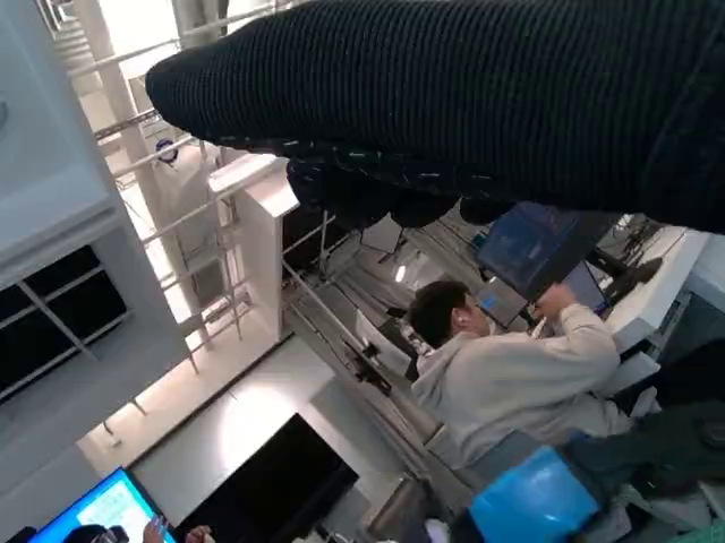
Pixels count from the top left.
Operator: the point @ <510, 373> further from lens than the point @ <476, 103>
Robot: Yes
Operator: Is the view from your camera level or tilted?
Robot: The view is strongly tilted, with the room appearing at a slant.
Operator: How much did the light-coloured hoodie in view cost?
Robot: I can't tell what the hoodie cost from a photo.
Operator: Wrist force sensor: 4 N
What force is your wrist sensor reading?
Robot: My wrist force sensor reads 4 N.
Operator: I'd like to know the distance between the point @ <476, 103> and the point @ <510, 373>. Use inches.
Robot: 43.6
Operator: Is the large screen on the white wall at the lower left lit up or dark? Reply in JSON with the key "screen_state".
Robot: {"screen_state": "dark"}
